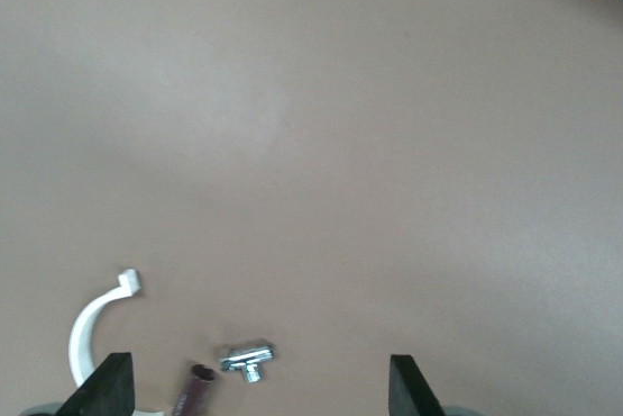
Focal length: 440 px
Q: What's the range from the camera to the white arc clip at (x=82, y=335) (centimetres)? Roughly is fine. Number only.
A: 51
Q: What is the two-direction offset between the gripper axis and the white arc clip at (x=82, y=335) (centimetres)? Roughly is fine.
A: 23 left, 11 down
